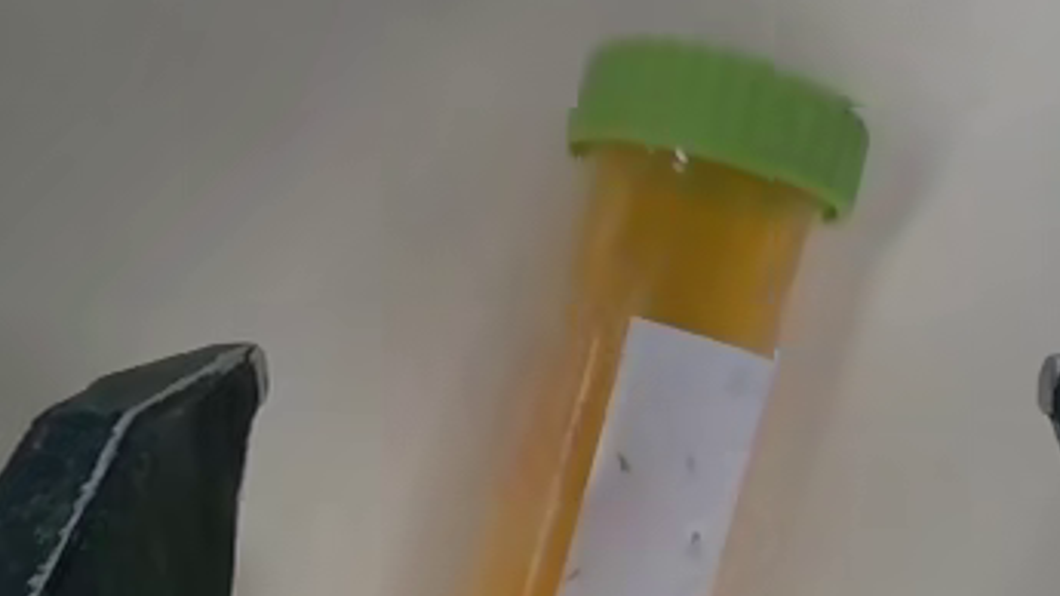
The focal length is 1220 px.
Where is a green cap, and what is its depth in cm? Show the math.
Position in the image: (689, 99)
Endpoints: (585, 83), (864, 156)
Apparent size = sqrt((864 - 585)^2 + (156 - 83)^2) = 288 px
Real size ≈ 3.6 cm
Distance from the camera = focal length * real size / apparent size = 1220 * 3.6 / 288 = 15.2 cm
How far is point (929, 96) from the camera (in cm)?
16.6
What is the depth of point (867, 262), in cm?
16.3
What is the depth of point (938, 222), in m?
0.163
